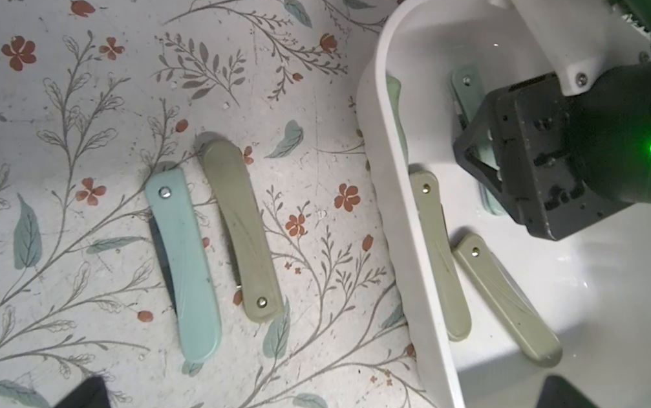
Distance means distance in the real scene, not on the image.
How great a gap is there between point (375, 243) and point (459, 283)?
0.187ft

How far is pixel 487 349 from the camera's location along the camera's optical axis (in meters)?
0.297

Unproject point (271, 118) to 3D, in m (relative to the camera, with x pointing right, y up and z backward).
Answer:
(-0.033, 0.050, -0.264)

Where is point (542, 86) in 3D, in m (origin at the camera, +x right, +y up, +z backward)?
(0.097, 0.050, -0.191)

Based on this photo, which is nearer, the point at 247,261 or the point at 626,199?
the point at 626,199

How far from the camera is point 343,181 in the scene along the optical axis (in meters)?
0.276

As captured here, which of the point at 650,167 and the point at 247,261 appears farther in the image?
the point at 247,261

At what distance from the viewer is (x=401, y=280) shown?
0.853ft

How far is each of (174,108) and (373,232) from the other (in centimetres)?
14.0

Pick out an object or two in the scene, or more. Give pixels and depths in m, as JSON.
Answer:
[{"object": "storage box", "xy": [608, 300], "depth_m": 0.307}]

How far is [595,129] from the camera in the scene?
18.0cm

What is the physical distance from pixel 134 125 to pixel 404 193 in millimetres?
154

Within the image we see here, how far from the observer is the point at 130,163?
0.794 ft

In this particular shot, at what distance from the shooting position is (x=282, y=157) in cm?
26.6

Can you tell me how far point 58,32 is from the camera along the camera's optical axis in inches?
9.14

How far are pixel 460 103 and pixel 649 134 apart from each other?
0.148m

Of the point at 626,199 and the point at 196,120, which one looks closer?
the point at 626,199

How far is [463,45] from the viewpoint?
0.985 ft
